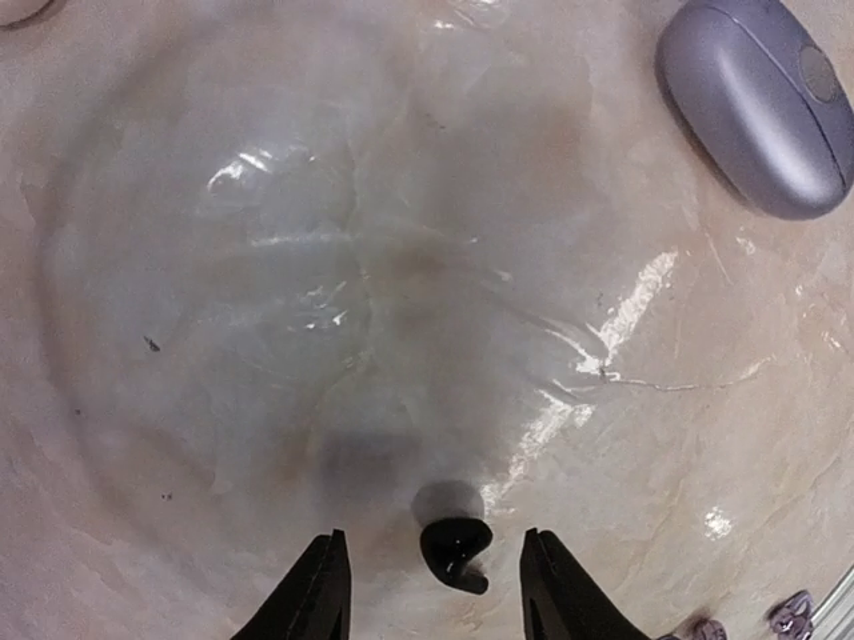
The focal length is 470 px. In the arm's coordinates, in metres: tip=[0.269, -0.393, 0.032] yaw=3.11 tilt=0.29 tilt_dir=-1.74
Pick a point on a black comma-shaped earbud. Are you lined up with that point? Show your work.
Black comma-shaped earbud: pixel (455, 547)
Going straight down, the gripper lands at: (429, 499)
Error right in the picture ≈ 0.006 m
Error up in the picture ≈ -0.014 m
Picture right, in the arm's axes = (cos(yaw), sin(yaw)) = (cos(3.11), sin(3.11)) = (-1.000, 0.032)
Picture up, in the arm's axes = (-sin(yaw), cos(yaw)) = (-0.032, -1.000)
Move = error right * picture right + error up * picture up = 0.006 * (-1.000, 0.032) + (-0.014) * (-0.032, -1.000) = (-0.006, 0.014) m
Target = tip + move = (0.269, -0.393) + (-0.006, 0.014) = (0.263, -0.379) m
Distance to move = sqrt((-0.006)^2 + 0.014^2) = 0.015 m
Lined up (within 0.02 m)? 0.015 < 0.02, so yes
